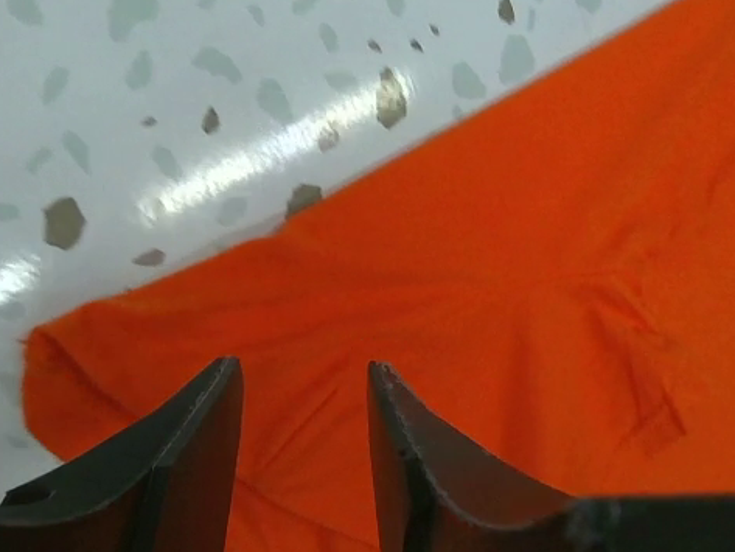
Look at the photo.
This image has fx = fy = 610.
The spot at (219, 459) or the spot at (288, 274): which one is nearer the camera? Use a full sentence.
When the spot at (219, 459) and the spot at (288, 274) are compared by distance to the camera, the closer is the spot at (219, 459).

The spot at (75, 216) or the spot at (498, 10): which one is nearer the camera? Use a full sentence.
When the spot at (75, 216) and the spot at (498, 10) are compared by distance to the camera, the closer is the spot at (75, 216).

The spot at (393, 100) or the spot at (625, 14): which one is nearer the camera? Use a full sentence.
When the spot at (393, 100) and the spot at (625, 14) are compared by distance to the camera, the closer is the spot at (393, 100).

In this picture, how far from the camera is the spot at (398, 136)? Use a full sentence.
The camera is separated from the spot at (398, 136) by 0.261 m.

